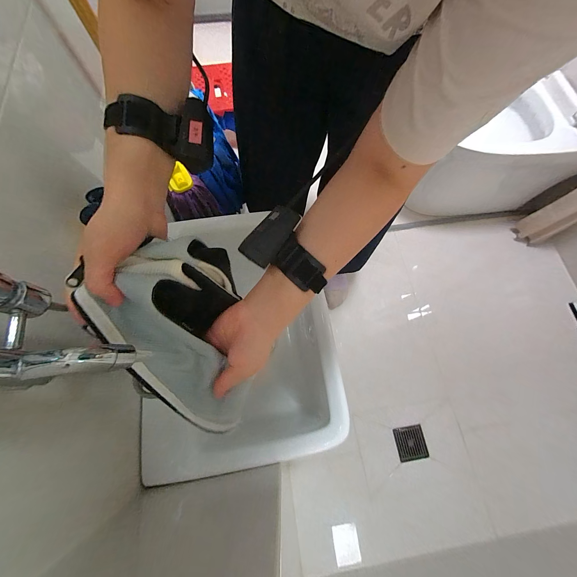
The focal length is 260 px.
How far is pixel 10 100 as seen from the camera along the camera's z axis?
26.3cm

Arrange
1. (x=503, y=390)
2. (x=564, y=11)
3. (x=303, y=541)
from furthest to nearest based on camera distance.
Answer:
(x=503, y=390), (x=303, y=541), (x=564, y=11)

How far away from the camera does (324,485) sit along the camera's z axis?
29.69 inches

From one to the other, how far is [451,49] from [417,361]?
37.58 inches

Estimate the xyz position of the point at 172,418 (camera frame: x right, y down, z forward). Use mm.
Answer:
(-267, 299, 589)

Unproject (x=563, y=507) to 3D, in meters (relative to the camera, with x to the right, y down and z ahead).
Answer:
(0.769, 0.614, 0.717)

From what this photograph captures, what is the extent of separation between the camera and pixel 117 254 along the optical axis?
0.763 feet

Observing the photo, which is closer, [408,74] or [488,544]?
[408,74]

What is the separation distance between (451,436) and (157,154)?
1.032 m

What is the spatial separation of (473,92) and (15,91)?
0.429m

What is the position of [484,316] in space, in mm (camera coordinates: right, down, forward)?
(775, 109, 1010)

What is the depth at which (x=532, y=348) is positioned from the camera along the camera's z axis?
0.954 meters

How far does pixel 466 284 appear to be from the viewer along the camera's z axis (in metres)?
1.046

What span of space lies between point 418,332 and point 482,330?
0.257m

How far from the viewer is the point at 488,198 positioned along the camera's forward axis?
3.272 feet

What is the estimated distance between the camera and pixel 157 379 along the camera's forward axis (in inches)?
11.35

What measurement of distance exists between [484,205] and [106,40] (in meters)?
1.236

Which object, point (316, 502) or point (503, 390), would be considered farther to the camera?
point (503, 390)

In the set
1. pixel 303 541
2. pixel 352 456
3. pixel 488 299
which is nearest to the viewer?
pixel 303 541

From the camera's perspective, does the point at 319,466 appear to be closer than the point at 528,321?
Yes

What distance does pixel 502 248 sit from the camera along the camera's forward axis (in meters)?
1.015

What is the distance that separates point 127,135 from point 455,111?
0.898 ft

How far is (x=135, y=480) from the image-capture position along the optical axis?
0.373m
